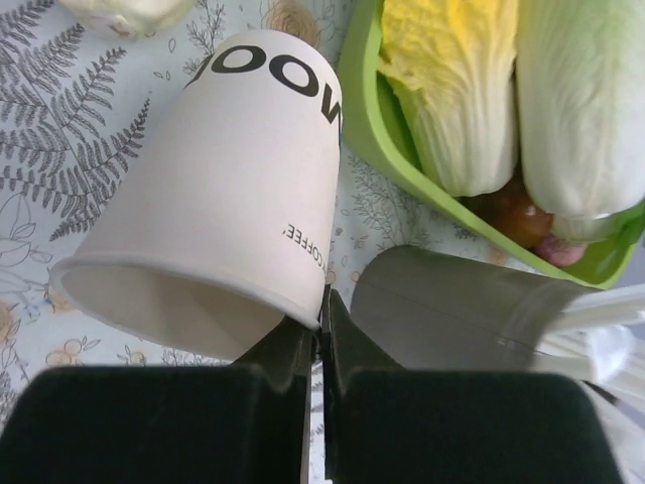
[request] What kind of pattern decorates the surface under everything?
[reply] It has a print of fern leaves, flowers and other plants on a pale background.
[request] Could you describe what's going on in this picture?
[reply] A dark two-fingered gripper is holding a white paper cup by its rim above a surface covered in a botanical print. To the right are a green container of cabbage-like vegetables and a grey cylindrical holder with white items sticking out of it. Part of a pale, rounded object shows at the top left.
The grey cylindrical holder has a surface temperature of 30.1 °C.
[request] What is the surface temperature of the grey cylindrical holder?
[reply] 30.1 °C
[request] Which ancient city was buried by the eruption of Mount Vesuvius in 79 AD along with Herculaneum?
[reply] Pompeii
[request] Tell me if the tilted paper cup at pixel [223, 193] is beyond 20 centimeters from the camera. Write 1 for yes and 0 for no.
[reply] 0
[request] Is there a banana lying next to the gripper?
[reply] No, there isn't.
